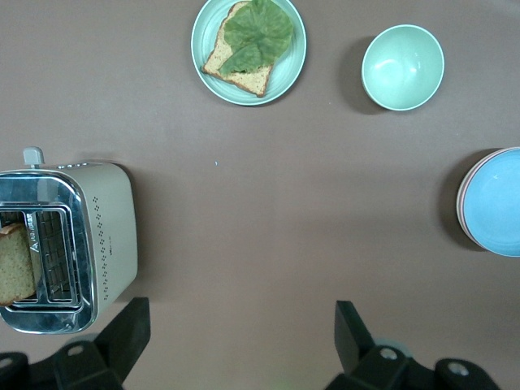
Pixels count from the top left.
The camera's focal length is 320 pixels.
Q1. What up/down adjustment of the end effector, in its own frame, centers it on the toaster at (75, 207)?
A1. up by 2.5 centimeters

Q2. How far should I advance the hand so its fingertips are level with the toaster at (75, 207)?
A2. 27.6 centimeters

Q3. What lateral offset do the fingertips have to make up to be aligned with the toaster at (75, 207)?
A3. left by 25.2 centimeters

